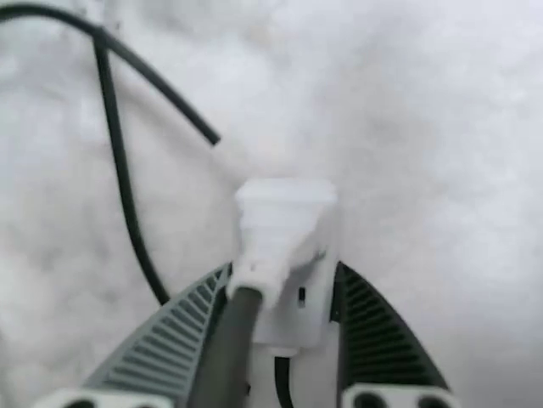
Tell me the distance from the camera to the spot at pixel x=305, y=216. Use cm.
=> That's 9.3 centimetres.
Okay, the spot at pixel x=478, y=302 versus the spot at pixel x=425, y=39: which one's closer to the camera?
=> The closer one is the spot at pixel x=425, y=39.
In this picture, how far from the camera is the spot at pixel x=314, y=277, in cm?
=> Maybe 10.4 centimetres.
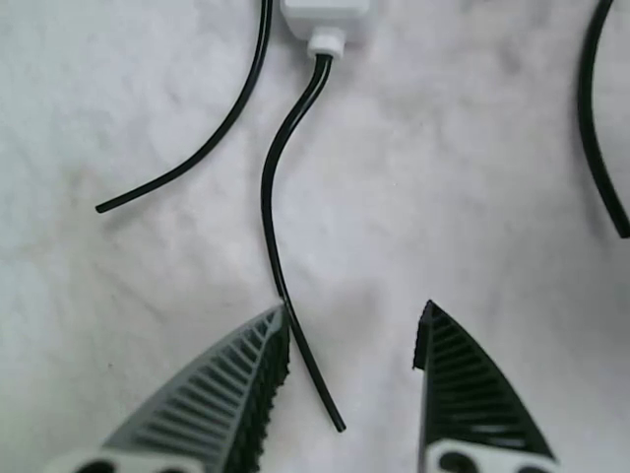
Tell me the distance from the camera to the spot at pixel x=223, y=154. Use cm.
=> That's 14.2 centimetres.
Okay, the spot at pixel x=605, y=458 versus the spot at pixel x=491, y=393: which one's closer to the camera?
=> The closer one is the spot at pixel x=491, y=393.
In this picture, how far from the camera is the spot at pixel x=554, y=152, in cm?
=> Maybe 12.5 centimetres.
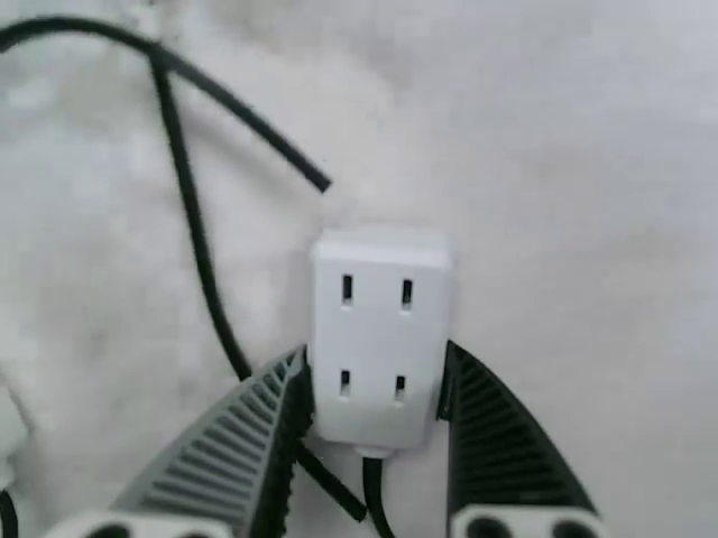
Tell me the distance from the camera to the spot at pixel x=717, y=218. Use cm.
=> That's 10.8 centimetres.
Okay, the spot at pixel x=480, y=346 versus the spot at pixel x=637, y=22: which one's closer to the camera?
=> The closer one is the spot at pixel x=637, y=22.
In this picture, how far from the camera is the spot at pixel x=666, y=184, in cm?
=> Maybe 10.7 centimetres.
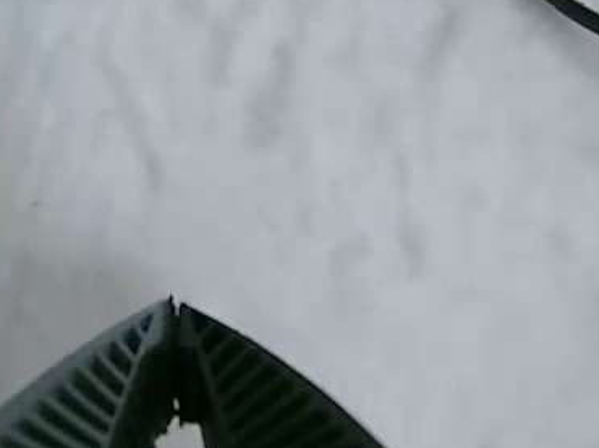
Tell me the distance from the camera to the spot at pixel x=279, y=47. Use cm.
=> That's 14.8 centimetres.
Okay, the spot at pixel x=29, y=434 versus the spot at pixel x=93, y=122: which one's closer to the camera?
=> The closer one is the spot at pixel x=29, y=434.
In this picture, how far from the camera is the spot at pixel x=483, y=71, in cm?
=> Maybe 14.8 centimetres.
